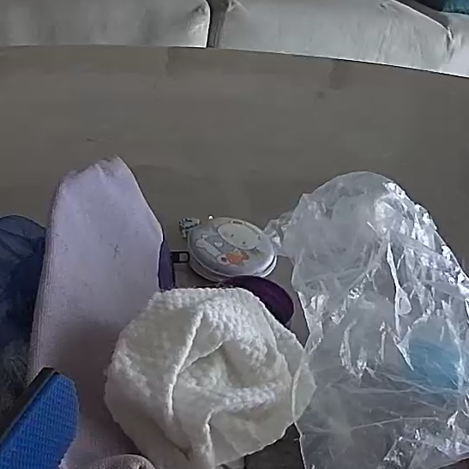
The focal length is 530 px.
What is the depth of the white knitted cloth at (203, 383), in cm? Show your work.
Real size ≈ 6.4 cm
Endpoints: (121, 332), (284, 433)
Size in pixels = √((284 − 121)² + (433 − 332)²) = 192 px
Depth = focal length × real size / size in pixels = 530 × 6.4 / 192 = 17.7 cm
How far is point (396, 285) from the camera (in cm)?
21.1
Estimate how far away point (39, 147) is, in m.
0.408
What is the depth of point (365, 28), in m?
1.368
